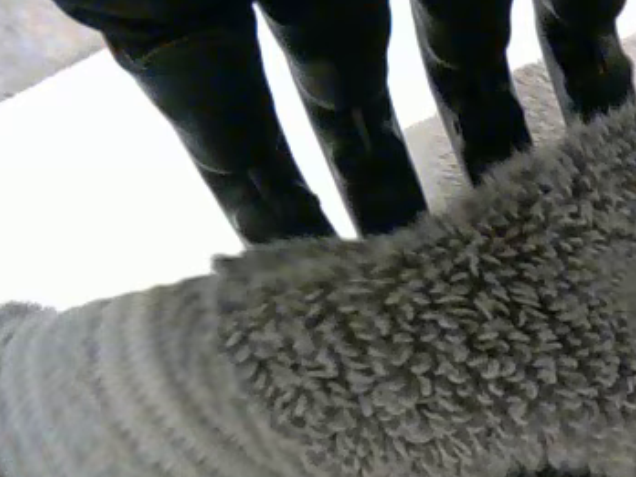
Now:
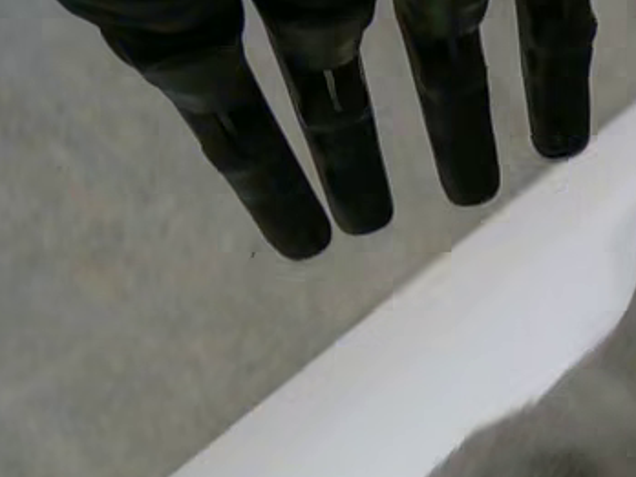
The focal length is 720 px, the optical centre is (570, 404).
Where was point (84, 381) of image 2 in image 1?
out of view
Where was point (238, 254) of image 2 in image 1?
out of view
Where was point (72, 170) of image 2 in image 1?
out of view
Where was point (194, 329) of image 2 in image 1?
out of view
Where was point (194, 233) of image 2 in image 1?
out of view
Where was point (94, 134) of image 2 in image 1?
out of view
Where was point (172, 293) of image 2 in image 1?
out of view
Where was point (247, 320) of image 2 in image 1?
out of view
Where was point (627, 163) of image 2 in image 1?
out of view
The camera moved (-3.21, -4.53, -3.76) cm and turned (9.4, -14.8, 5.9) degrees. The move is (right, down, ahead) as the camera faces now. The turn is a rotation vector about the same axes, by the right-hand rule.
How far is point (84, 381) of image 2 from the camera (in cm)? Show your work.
Match in image 1: out of view, so can't triangulate
Depth by eye ≈ 55.5 cm
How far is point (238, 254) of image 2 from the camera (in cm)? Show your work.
Match in image 1: out of view, so can't triangulate
Depth by eye ≈ 58.2 cm
